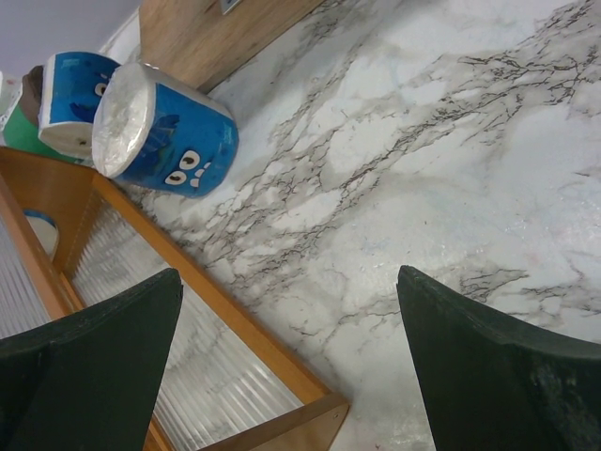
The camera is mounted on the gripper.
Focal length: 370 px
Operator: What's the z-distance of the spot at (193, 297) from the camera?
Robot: 39.9 centimeters
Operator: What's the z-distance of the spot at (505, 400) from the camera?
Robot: 6.8 centimeters
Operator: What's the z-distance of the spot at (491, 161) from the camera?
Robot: 24.0 centimeters
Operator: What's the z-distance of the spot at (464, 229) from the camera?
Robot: 24.4 centimeters
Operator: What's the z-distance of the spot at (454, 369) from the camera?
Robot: 9.2 centimeters
